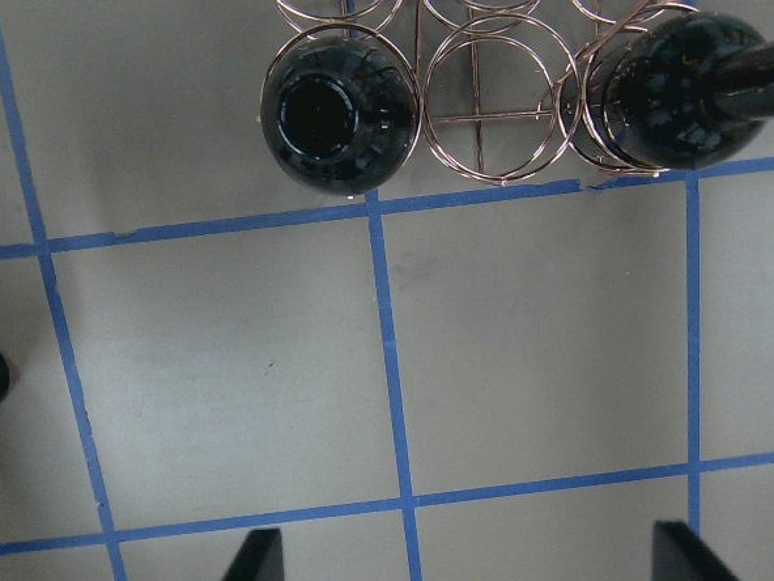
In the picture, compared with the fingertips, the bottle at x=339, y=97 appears higher.
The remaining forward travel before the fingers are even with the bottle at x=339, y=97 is 37 millimetres.
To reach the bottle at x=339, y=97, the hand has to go left.
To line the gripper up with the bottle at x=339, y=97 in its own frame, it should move 37 millimetres to the left and 123 millimetres up.
